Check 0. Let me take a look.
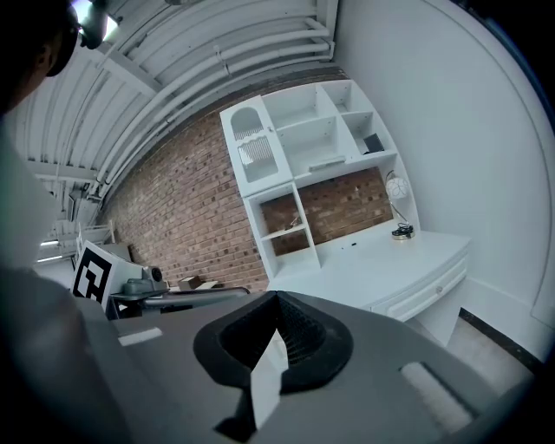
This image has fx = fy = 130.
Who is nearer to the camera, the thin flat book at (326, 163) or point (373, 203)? The thin flat book at (326, 163).
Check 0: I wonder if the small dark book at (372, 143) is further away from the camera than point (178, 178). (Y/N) N.
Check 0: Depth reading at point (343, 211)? About 37 inches from the camera.
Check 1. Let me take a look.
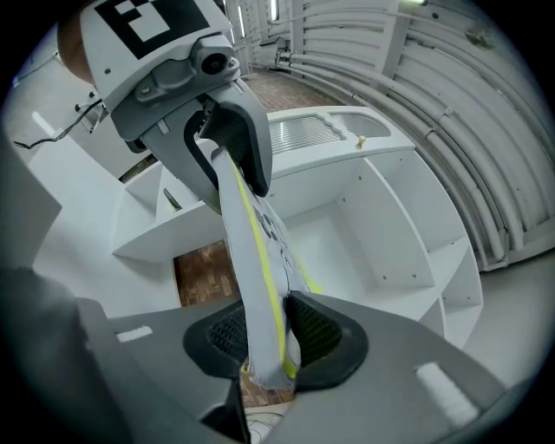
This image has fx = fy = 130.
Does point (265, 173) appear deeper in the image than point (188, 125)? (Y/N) Y.
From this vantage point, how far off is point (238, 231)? Around 3 inches.
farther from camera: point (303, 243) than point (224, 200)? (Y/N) Y.
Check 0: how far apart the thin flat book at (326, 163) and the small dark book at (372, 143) Close to 15 inches.
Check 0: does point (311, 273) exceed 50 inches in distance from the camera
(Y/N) N.
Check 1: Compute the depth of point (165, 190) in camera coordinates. Roughly 12 inches from the viewpoint.
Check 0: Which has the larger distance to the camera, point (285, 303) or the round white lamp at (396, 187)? The round white lamp at (396, 187), I'd say.
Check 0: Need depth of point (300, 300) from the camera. Its depth is about 4 inches.
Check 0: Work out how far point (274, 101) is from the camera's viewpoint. Around 29 inches.
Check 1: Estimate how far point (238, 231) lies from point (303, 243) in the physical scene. About 17 inches apart.
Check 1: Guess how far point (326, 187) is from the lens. That's 16 inches.
